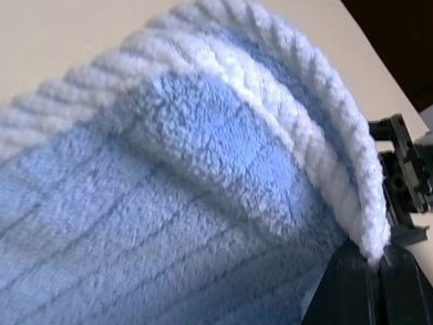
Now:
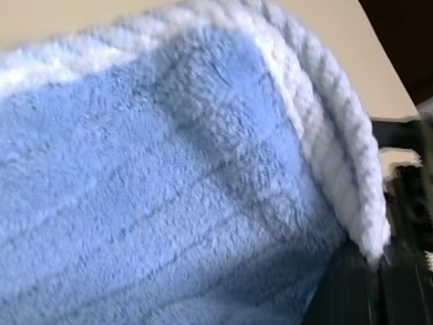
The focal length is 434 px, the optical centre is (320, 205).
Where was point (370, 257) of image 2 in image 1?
on the gripper
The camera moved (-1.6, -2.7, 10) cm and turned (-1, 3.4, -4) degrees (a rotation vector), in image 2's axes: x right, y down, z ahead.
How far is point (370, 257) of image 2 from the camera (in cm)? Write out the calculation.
In image 1: it moves with the camera, so can't triangulate
Depth by eye ≈ 10.5 cm
